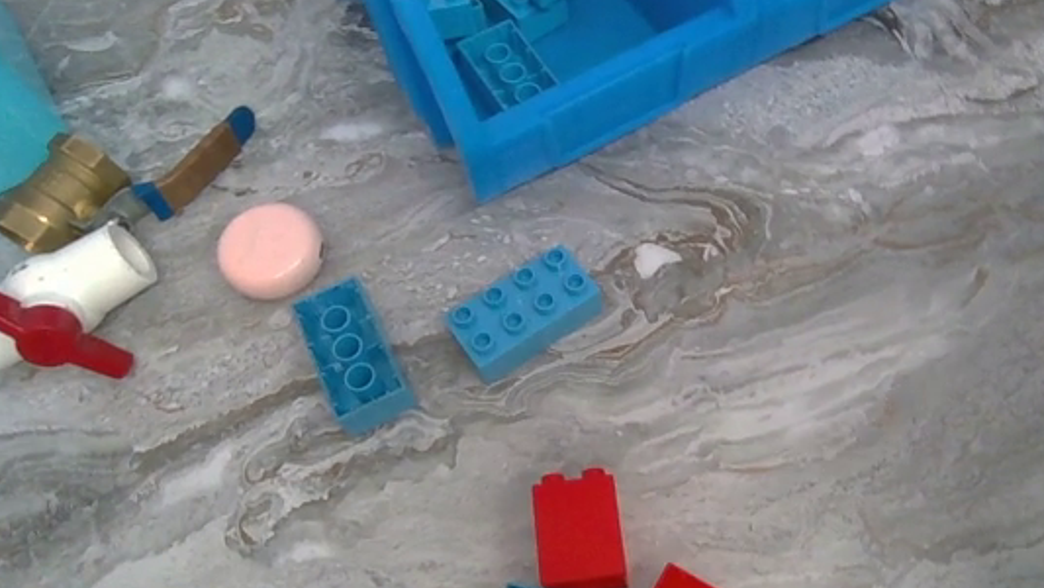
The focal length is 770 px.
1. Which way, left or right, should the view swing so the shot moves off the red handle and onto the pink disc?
right
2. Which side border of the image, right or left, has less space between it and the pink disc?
left
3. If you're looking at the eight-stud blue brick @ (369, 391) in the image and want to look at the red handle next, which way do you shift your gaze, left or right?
left
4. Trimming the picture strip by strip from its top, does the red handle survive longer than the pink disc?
yes
